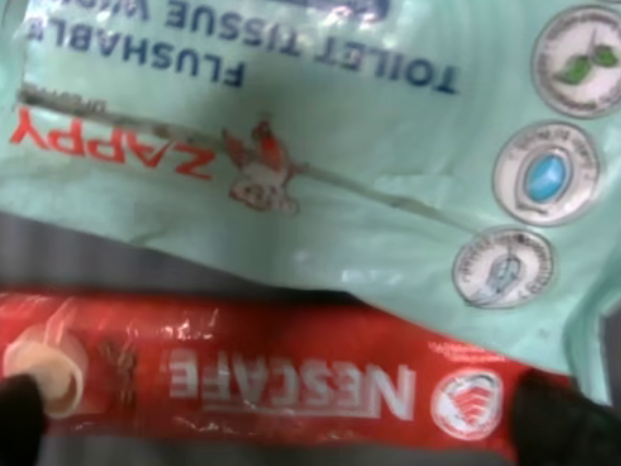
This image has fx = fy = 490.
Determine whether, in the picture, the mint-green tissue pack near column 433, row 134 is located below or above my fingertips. above
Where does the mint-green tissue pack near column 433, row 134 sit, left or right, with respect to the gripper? right
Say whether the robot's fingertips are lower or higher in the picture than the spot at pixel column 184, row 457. higher
